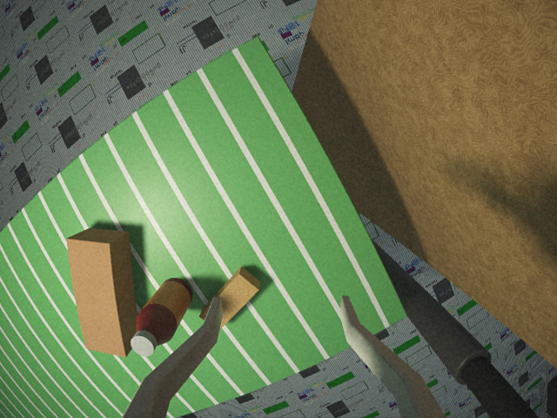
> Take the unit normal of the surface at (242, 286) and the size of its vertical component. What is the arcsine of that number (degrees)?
Approximately 90°
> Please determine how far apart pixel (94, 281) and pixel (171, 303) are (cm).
Approximately 12.6 centimeters
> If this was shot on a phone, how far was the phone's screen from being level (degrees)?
Approximately 10°
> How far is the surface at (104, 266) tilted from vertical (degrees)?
Approximately 90°
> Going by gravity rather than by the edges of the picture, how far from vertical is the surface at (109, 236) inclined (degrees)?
Approximately 0°
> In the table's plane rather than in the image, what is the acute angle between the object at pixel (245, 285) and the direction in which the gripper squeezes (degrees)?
Approximately 48°
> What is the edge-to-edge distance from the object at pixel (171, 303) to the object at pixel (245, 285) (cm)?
Approximately 2.1 centimeters
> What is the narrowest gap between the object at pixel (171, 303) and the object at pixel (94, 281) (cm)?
Approximately 4.8 centimeters
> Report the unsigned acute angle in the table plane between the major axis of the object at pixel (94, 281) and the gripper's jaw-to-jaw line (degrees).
Approximately 86°
